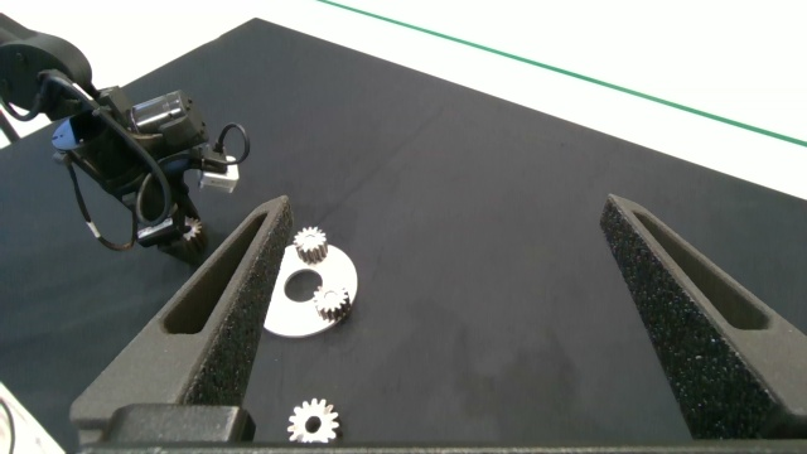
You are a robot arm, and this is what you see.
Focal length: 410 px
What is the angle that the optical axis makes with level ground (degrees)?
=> 51 degrees.
